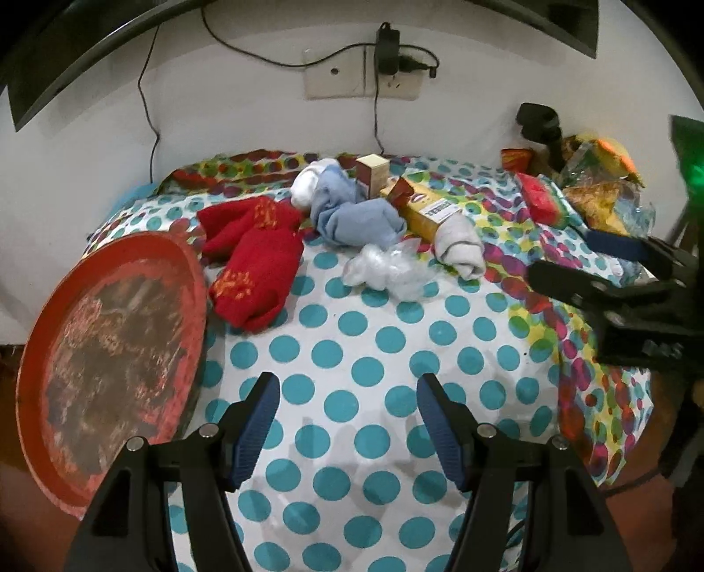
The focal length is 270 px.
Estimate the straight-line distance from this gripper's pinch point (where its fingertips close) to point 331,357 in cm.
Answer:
7.4

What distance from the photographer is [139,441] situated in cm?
6.0

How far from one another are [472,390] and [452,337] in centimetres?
4.8

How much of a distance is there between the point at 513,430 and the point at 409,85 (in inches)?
17.36

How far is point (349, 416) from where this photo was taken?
0.176 meters

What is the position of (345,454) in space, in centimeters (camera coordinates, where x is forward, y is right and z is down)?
(16.0, -0.2, 10.0)

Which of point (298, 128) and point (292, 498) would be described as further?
point (298, 128)

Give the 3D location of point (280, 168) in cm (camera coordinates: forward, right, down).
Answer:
(38.7, -10.9, -21.8)

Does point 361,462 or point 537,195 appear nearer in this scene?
point 361,462

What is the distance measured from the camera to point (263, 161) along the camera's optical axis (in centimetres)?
37.8

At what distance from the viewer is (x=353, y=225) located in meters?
0.233

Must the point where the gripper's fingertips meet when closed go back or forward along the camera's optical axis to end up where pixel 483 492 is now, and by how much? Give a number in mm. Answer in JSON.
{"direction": "back", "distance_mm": 81}

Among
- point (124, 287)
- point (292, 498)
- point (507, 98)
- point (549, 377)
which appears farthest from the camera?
point (507, 98)

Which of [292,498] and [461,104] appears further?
[461,104]

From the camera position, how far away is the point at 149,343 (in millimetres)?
207

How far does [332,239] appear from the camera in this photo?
256mm

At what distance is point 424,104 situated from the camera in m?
0.325

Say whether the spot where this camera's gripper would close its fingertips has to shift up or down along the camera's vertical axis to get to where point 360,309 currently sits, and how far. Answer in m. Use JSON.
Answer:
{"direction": "up", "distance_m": 0.030}

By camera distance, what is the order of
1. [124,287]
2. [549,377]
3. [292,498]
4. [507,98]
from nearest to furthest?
[292,498], [549,377], [124,287], [507,98]

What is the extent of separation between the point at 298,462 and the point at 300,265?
0.583 ft

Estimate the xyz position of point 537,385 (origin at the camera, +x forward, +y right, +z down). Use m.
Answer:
(0.174, 0.155, 0.066)

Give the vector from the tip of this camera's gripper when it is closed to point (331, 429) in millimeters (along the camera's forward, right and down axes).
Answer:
(40, -11, 51)

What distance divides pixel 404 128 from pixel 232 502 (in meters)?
0.501

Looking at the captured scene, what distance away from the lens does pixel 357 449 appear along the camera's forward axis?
162 mm

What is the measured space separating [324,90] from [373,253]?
0.921 feet

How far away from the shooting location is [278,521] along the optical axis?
12.9 centimetres

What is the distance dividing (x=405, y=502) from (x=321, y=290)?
0.186 m
